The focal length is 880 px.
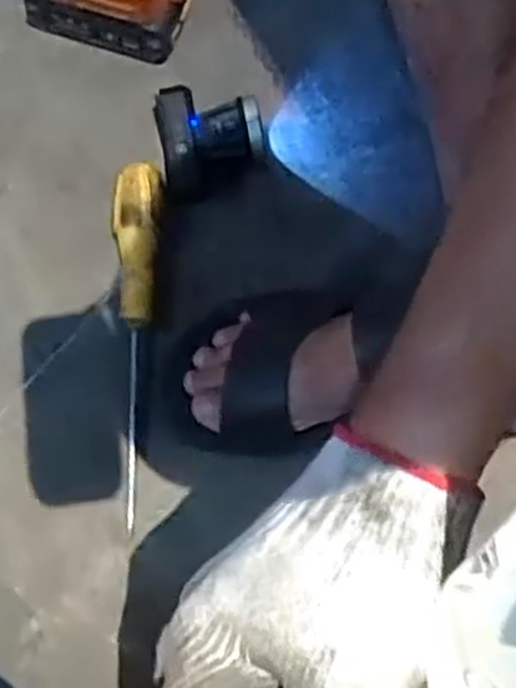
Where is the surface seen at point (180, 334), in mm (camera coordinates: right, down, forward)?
(-53, -7, 587)

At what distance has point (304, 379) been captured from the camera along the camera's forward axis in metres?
0.531

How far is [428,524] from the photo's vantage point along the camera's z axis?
0.872 ft

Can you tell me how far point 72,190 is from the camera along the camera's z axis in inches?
24.43

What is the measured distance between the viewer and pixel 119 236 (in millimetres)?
580

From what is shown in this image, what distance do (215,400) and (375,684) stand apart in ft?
1.010

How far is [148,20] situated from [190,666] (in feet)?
1.497

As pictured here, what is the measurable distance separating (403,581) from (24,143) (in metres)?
0.462

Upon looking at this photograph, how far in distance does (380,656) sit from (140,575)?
345mm

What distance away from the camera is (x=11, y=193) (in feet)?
1.991

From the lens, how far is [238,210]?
0.606 m

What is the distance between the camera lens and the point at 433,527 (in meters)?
0.266

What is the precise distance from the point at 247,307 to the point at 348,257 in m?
0.077

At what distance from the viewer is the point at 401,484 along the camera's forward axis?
26.8 cm

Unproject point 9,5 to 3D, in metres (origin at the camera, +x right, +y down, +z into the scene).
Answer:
(-0.188, -0.258, 0.641)

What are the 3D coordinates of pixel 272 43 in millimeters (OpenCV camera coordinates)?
(9, -220, 642)

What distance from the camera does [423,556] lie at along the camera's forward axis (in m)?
0.263
